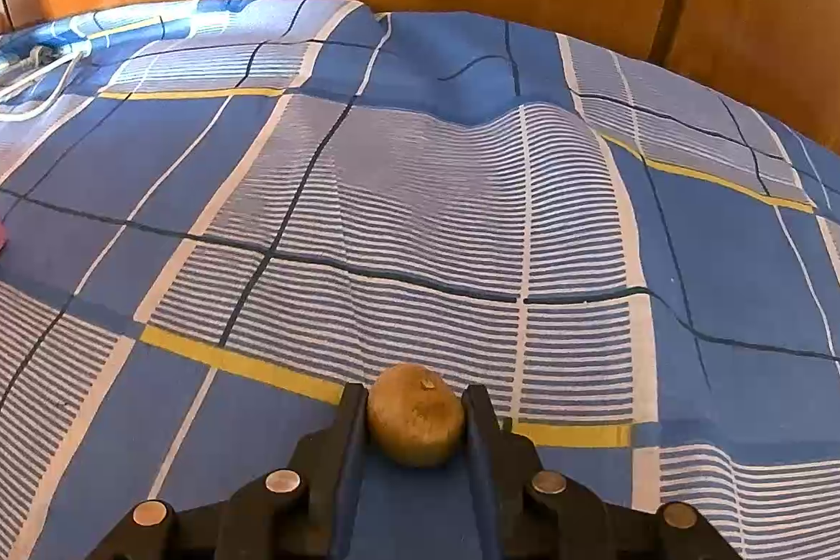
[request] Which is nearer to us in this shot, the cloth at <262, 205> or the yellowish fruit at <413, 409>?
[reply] the yellowish fruit
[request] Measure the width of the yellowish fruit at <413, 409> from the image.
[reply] 2.3 cm
